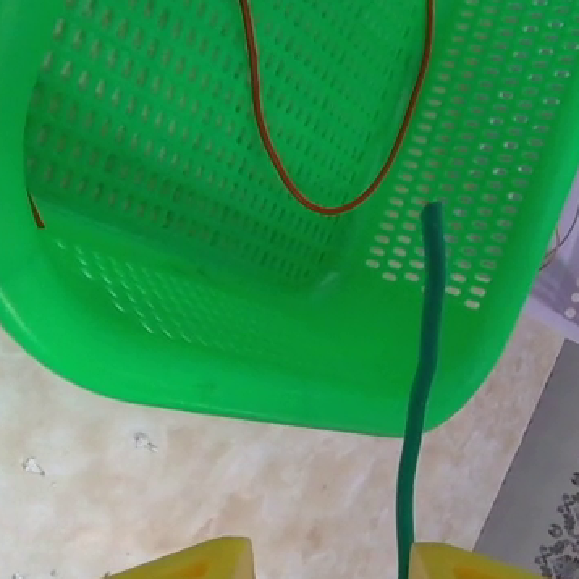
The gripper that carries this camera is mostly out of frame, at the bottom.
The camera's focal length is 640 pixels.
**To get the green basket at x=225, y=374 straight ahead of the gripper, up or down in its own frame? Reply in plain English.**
You'd move down.

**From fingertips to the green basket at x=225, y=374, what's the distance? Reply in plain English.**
My estimate: 108 mm.

